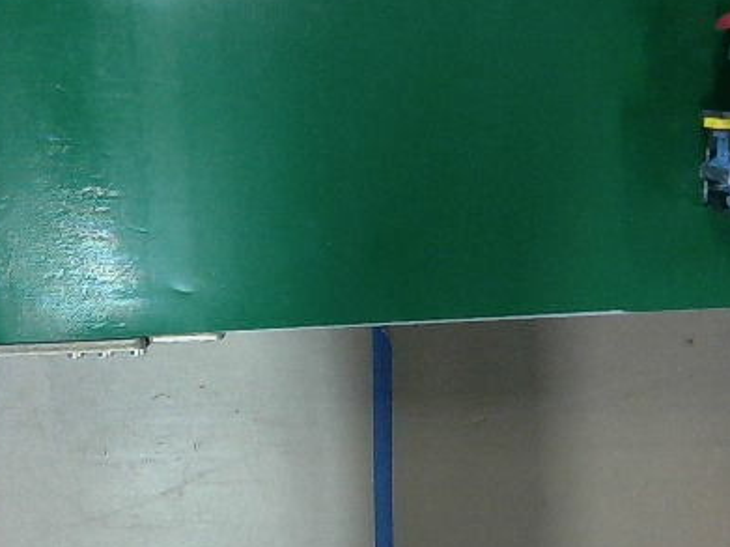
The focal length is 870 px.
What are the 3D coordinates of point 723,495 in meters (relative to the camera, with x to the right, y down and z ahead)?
(0.194, 0.121, 0.475)

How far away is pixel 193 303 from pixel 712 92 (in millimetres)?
236

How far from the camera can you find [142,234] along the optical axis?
372mm

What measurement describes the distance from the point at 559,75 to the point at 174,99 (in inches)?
6.31

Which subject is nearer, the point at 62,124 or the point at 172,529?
the point at 62,124

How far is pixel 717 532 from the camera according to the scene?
1.569ft

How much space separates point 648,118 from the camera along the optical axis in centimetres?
37.6

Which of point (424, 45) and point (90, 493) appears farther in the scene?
point (90, 493)

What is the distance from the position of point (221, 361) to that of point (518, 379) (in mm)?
157

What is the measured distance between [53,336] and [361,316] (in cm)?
13.7

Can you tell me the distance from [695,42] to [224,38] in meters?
0.193

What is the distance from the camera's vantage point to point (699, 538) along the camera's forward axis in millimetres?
478

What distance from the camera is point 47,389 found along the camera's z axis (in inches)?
17.69

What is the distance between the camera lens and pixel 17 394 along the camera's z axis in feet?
1.473

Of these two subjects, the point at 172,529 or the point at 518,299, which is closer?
the point at 518,299

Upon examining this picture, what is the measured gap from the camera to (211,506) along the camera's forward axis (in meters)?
0.463

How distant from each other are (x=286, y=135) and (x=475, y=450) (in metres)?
0.203

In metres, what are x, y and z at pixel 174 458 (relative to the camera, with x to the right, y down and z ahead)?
(-0.103, 0.100, 0.458)

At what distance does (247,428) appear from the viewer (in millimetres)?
457

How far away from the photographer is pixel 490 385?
46.0 cm

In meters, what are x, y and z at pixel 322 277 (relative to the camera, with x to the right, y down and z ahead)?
(-0.019, 0.002, 0.377)
